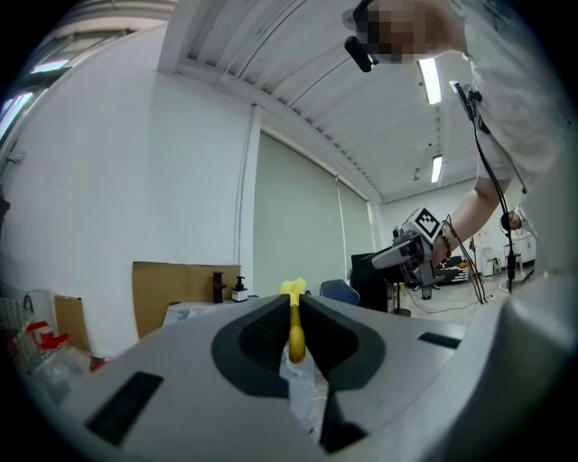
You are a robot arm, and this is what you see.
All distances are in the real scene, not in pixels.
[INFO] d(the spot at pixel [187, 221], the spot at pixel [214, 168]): 445 millimetres
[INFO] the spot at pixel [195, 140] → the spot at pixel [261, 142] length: 884 millimetres
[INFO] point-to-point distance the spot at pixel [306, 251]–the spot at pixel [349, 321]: 1606 millimetres
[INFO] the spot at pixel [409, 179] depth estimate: 3046 millimetres
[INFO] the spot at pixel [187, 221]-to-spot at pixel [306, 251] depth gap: 941 millimetres
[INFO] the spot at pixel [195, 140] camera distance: 794 millimetres
